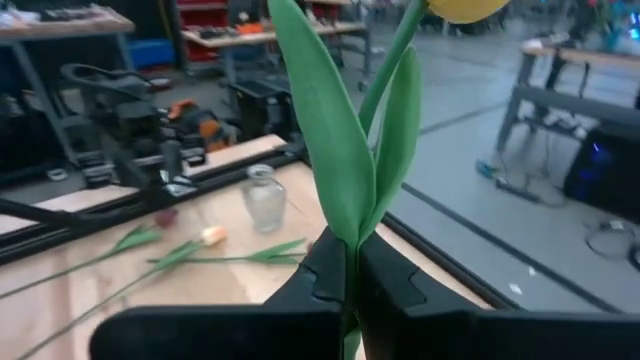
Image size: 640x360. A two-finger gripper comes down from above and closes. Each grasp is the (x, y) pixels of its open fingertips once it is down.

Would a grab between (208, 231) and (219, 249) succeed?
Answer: Yes

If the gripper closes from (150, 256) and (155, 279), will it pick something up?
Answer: No

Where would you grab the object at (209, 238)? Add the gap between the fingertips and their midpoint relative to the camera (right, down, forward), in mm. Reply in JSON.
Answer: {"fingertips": [[180, 240], [202, 257]], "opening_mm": 71, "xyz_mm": [-244, 124, 601]}

